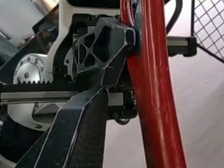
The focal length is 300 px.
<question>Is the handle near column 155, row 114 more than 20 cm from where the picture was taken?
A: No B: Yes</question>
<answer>A: No</answer>
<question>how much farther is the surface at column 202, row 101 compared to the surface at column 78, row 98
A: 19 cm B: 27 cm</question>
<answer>B: 27 cm</answer>
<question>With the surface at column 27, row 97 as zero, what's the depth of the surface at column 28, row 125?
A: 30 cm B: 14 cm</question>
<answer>B: 14 cm</answer>
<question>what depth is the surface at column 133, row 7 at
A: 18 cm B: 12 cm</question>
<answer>B: 12 cm</answer>
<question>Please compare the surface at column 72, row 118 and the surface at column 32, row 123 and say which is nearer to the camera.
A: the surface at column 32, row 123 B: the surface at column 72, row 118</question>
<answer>B: the surface at column 72, row 118</answer>
